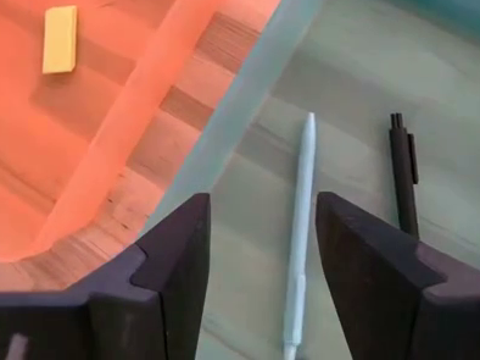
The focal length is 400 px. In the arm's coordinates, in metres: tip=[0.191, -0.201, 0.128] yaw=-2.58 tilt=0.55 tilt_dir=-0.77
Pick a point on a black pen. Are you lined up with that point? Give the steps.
Black pen: at (401, 170)
Spot straight below the gripper: (281, 210)
Error right in the image ≈ 0.071 m
Error up in the image ≈ 0.023 m
Image right, in the arm's axes = (cos(yaw), sin(yaw)) = (cos(-2.58), sin(-2.58)) = (-0.846, -0.533)
Image up, in the arm's axes = (-sin(yaw), cos(yaw)) = (0.533, -0.846)
Move = error right × image right + error up × image up = 0.071 × (-0.846, -0.533) + 0.023 × (0.533, -0.846) = (-0.048, -0.057) m
Goal = tip + move = (0.191, -0.201) + (-0.048, -0.057) = (0.143, -0.258) m
Distance to move = √((-0.048)² + (-0.057)²) = 0.075 m
Lined up (within 0.02 m)? 0.075 ≥ 0.02, so no
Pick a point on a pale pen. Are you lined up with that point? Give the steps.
Pale pen: at (300, 225)
Spot straight below the gripper: (281, 210)
Error right in the image ≈ 0.011 m
Error up in the image ≈ -0.009 m
Image right, in the arm's axes = (cos(yaw), sin(yaw)) = (cos(-2.58), sin(-2.58)) = (-0.846, -0.533)
Image up, in the arm's axes = (-sin(yaw), cos(yaw)) = (0.533, -0.846)
Move = error right × image right + error up × image up = 0.011 × (-0.846, -0.533) + (-0.009) × (0.533, -0.846) = (-0.014, 0.002) m
Goal = tip + move = (0.191, -0.201) + (-0.014, 0.002) = (0.177, -0.199) m
Distance to move = √((-0.014)² + 0.002²) = 0.014 m
Lined up (within 0.02 m)? 0.014 < 0.02, so yes
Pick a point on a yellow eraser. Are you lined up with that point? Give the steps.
Yellow eraser: at (61, 39)
Spot straight below the gripper: (281, 210)
Error right in the image ≈ -0.146 m
Error up in the image ≈ 0.115 m
Image right, in the arm's axes = (cos(yaw), sin(yaw)) = (cos(-2.58), sin(-2.58)) = (-0.846, -0.533)
Image up, in the arm's axes = (-sin(yaw), cos(yaw)) = (0.533, -0.846)
Move = error right × image right + error up × image up = -0.146 × (-0.846, -0.533) + 0.115 × (0.533, -0.846) = (0.185, -0.019) m
Goal = tip + move = (0.191, -0.201) + (0.185, -0.019) = (0.376, -0.220) m
Distance to move = √(0.185² + (-0.019)²) = 0.186 m
Lined up (within 0.02 m)? 0.186 ≥ 0.02, so no
